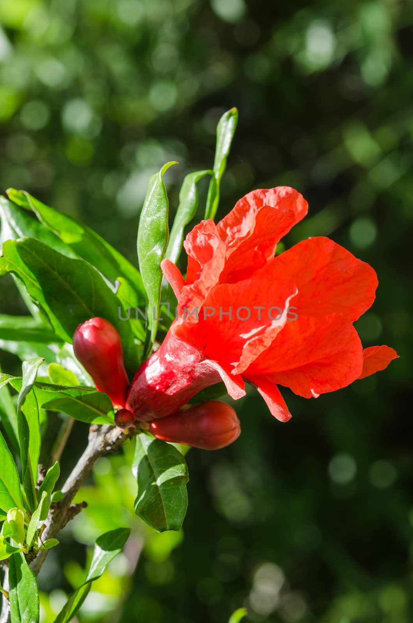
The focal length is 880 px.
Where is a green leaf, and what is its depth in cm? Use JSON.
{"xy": [154, 246], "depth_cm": 18.1}
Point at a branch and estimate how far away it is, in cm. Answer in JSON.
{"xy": [75, 481], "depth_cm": 18.9}
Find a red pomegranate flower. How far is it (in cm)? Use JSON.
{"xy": [250, 317], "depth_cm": 17.2}
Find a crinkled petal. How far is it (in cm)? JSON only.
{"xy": [238, 321], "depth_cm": 17.2}
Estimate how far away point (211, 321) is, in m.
0.172
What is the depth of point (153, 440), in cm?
19.3
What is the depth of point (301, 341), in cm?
16.9
